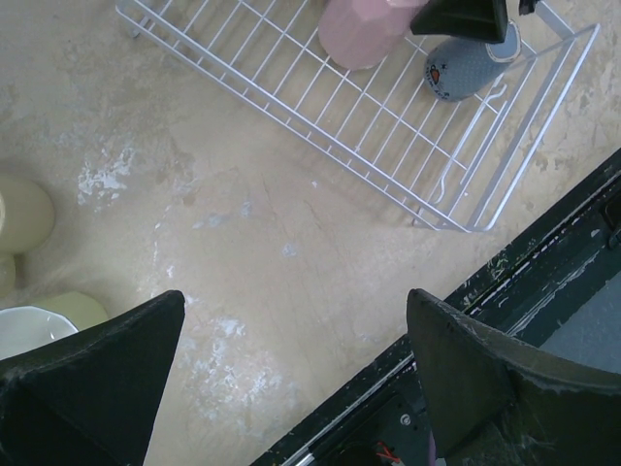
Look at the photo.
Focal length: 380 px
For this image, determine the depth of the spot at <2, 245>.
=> Maybe 305 mm.
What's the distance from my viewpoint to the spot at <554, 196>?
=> 549 mm, roughly.
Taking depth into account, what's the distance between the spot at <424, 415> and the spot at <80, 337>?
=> approx 495 mm
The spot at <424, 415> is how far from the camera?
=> Estimated at 494 mm.
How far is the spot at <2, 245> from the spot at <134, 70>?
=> Approximately 216 mm.
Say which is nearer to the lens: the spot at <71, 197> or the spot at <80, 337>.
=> It looks like the spot at <80, 337> is nearer.
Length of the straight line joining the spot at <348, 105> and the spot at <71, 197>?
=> They're about 326 mm apart.
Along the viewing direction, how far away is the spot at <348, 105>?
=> Maybe 462 mm.
